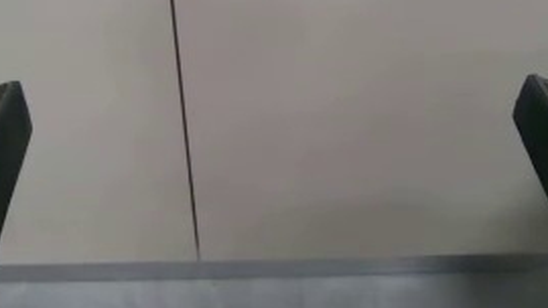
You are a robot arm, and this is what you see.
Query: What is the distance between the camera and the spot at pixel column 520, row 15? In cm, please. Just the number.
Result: 54.7
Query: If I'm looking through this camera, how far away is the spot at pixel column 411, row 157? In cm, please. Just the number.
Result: 67.0
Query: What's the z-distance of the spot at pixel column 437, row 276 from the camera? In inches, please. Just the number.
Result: 35.8
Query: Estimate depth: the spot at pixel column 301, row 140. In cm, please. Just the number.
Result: 64.0
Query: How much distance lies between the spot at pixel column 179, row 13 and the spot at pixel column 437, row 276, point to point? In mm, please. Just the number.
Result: 564
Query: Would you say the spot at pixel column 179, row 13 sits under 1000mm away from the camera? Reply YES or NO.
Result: YES
